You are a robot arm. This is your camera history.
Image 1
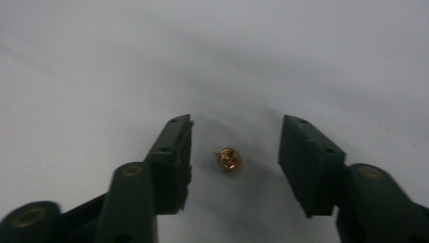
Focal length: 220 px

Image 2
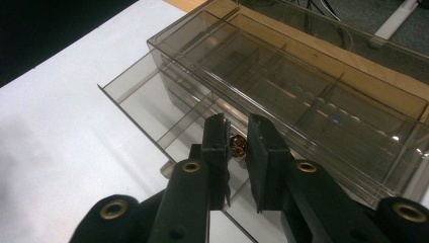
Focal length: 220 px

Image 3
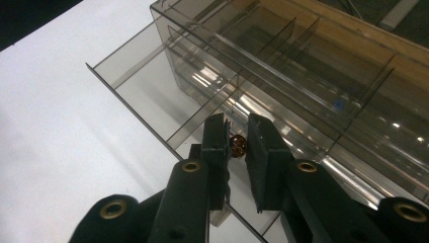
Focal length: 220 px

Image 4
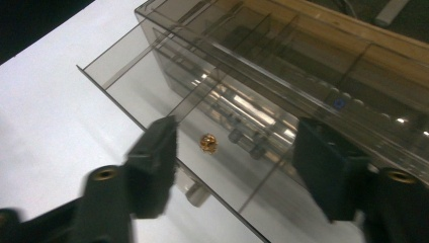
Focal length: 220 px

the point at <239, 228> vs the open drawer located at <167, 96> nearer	the point at <239, 228>
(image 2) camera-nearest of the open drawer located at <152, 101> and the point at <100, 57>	the open drawer located at <152, 101>
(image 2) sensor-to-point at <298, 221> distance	7 centimetres
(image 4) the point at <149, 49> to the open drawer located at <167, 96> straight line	8 centimetres
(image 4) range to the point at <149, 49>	19 centimetres
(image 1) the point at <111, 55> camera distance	13 centimetres
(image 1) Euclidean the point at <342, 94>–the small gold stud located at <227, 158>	8 centimetres
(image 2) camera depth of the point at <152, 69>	22 centimetres
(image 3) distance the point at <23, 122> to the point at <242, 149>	28 centimetres
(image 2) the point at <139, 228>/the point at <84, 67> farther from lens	the point at <84, 67>
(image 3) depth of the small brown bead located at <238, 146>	11 centimetres
